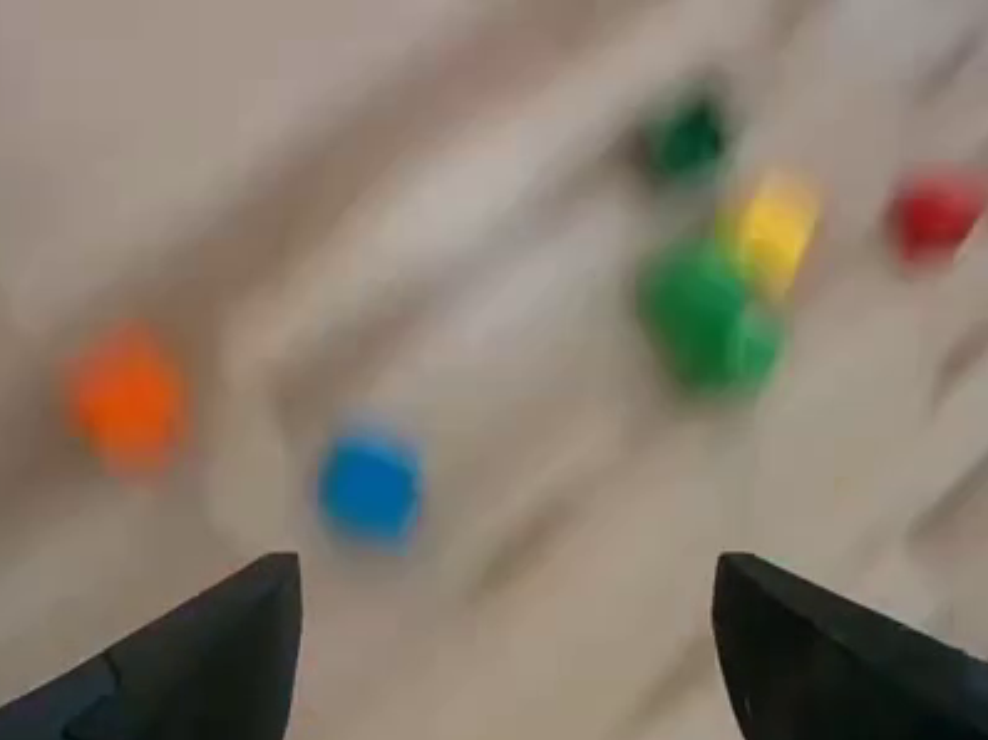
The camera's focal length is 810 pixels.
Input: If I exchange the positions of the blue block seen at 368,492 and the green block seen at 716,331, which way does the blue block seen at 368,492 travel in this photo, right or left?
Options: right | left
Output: right
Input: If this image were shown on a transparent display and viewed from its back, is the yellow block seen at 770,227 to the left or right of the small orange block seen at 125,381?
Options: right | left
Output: left
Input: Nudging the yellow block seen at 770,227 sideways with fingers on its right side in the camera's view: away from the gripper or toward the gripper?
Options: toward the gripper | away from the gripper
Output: toward the gripper
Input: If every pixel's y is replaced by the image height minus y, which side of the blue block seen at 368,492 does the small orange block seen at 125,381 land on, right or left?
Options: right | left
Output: left
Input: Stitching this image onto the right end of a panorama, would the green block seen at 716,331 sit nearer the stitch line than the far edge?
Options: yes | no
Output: no
